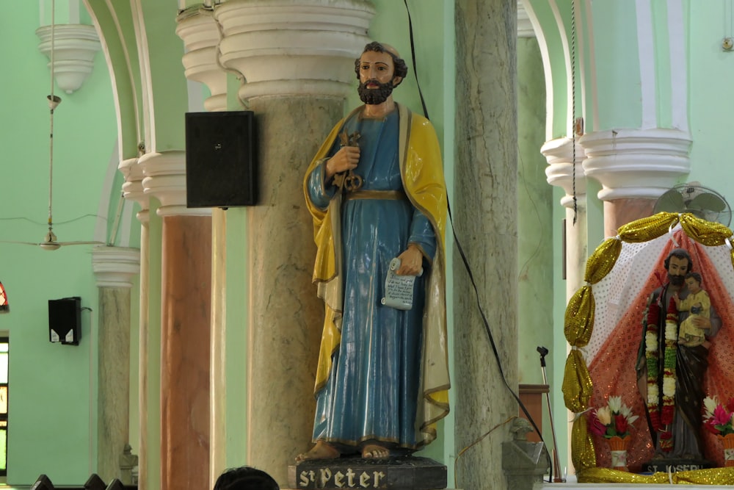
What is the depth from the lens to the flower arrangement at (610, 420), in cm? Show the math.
Opposite edges: (588, 418), (638, 418)
Physical size parallel to the image plane ~ 28.3 cm
Size in the image = 638 - 588 = 50 px
Focal length ~ 2530 px
Distance from the camera = focal length * physical size / size in the image = 2530 * 28.3 / 50 = 1432.0 cm
